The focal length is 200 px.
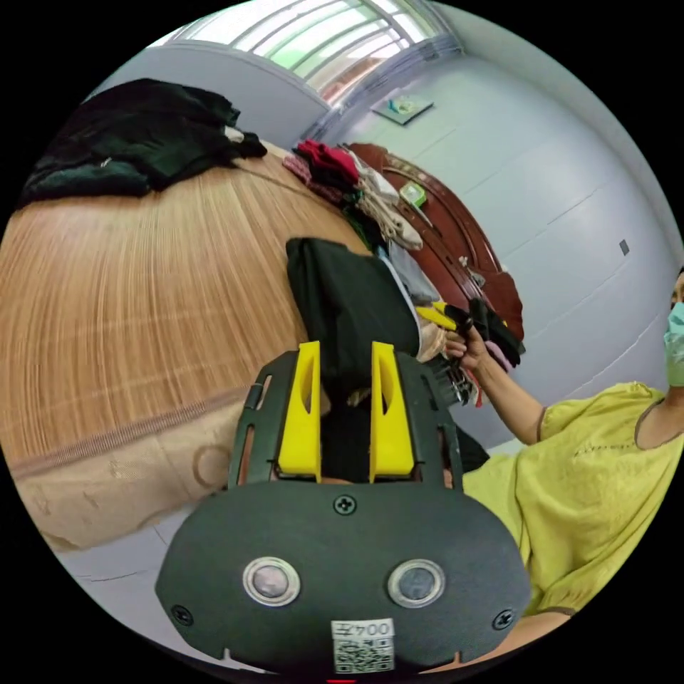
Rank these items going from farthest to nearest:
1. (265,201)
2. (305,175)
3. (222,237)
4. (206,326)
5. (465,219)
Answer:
1. (465,219)
2. (305,175)
3. (265,201)
4. (222,237)
5. (206,326)

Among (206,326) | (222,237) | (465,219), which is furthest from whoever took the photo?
(465,219)

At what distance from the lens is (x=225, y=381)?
0.225 meters

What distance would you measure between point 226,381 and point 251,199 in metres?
0.578

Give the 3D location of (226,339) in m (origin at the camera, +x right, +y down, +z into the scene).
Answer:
(-0.165, -0.014, 0.253)

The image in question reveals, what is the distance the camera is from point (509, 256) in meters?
1.178

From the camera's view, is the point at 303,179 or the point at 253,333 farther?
the point at 303,179

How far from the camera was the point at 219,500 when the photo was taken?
0.043 meters

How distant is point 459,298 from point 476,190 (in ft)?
3.407

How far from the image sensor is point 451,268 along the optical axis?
1294mm

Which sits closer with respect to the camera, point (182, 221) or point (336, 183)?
point (182, 221)

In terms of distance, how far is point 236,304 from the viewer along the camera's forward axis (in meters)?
0.293

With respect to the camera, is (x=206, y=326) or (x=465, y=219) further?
(x=465, y=219)

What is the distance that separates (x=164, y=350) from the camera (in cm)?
18.2

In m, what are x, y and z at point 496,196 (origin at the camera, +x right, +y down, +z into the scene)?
(1.275, -1.282, 1.090)

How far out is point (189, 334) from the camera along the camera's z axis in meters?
0.215

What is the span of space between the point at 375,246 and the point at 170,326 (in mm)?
1098

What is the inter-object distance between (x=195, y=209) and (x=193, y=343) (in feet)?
1.137

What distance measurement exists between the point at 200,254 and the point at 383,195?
1.346 metres

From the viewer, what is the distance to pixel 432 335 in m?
1.054

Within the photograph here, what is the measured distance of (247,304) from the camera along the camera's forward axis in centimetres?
31.0

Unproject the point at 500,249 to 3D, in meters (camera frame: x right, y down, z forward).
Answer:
(1.246, -0.799, 1.206)

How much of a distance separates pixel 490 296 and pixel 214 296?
170.3 cm
